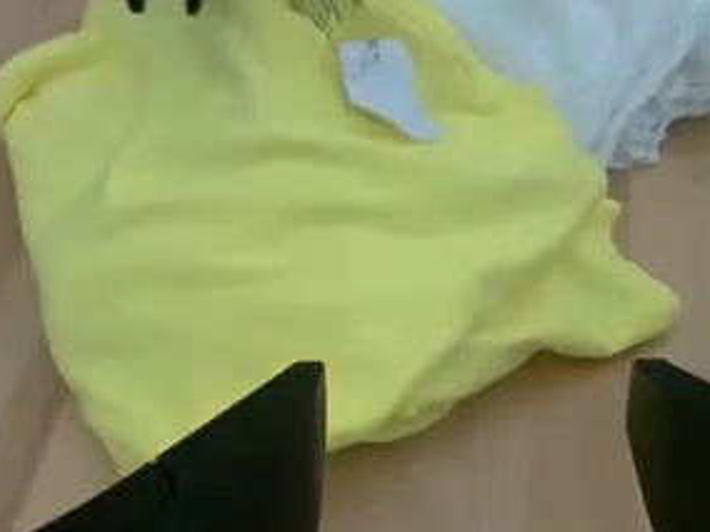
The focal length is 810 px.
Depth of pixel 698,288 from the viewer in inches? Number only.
14.8
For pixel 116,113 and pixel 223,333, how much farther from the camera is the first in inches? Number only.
2.1
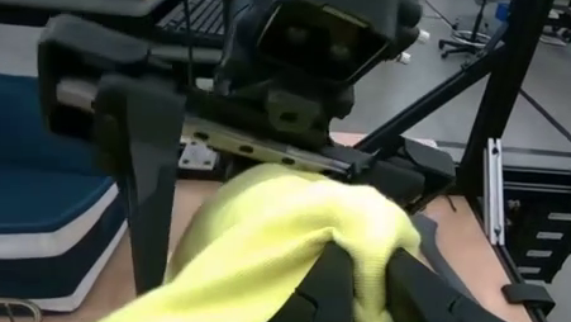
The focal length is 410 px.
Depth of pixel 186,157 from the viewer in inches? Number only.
24.8
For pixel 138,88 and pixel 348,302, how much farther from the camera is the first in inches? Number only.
3.2
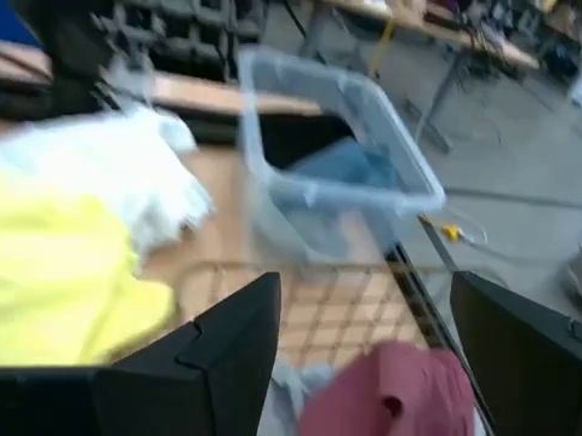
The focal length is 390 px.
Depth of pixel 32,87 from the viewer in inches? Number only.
19.8
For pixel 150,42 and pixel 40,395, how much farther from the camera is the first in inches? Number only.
76.5
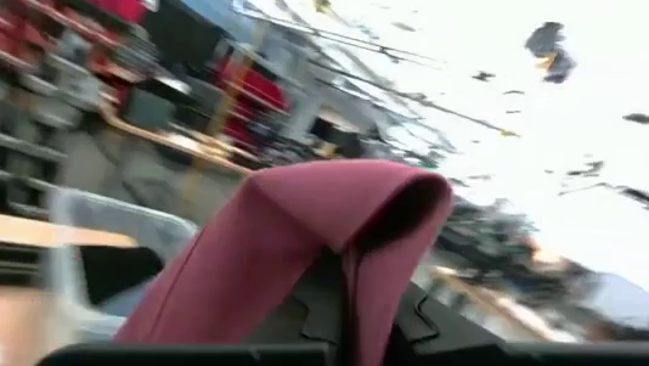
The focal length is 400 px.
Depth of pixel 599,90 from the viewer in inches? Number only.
136.1
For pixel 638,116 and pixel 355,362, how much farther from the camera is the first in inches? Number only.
127.4
